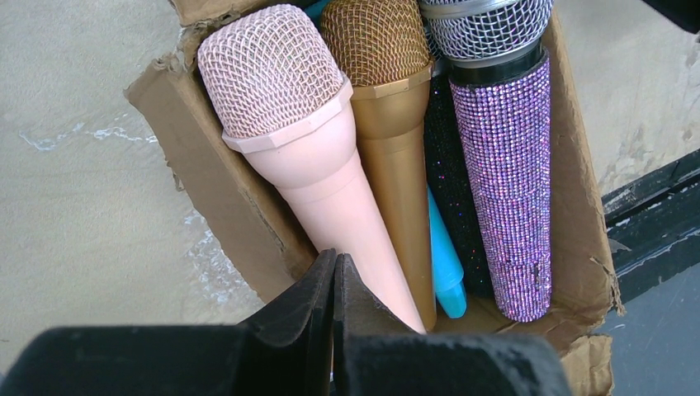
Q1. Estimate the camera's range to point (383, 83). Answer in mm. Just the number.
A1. 138

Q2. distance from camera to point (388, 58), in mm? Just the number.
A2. 135

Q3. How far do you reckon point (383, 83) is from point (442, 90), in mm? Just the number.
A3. 47

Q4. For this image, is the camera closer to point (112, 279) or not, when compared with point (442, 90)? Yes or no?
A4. no

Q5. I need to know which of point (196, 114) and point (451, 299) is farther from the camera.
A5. point (451, 299)

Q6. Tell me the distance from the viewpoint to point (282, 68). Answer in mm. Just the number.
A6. 108

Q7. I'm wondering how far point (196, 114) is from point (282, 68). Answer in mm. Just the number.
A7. 34

